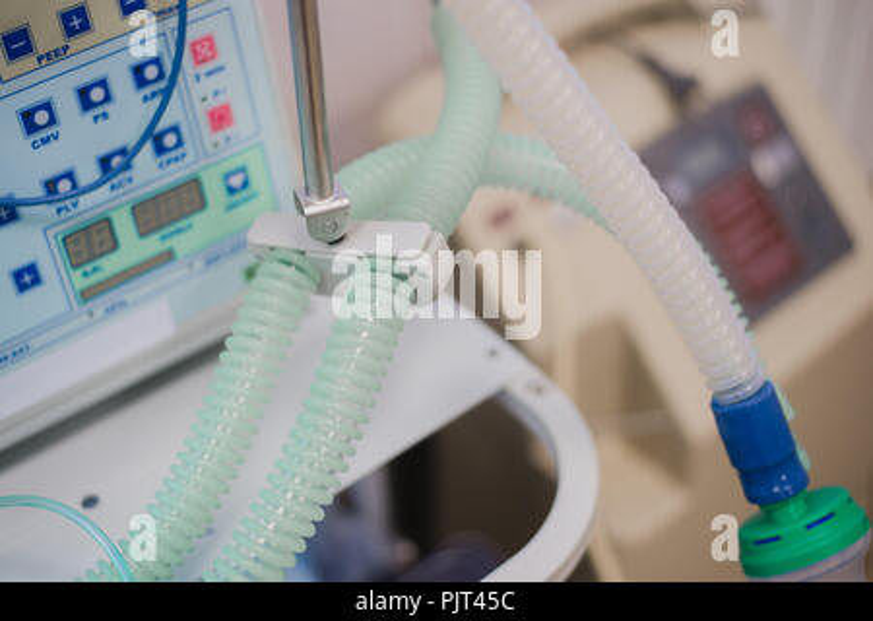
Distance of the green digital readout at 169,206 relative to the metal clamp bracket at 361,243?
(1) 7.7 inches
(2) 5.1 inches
2

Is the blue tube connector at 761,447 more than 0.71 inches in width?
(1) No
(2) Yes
2

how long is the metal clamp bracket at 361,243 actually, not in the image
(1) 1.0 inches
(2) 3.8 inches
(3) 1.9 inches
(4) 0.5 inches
2

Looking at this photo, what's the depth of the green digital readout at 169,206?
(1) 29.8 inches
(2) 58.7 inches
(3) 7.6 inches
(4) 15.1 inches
1

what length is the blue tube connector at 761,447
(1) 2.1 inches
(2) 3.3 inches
1

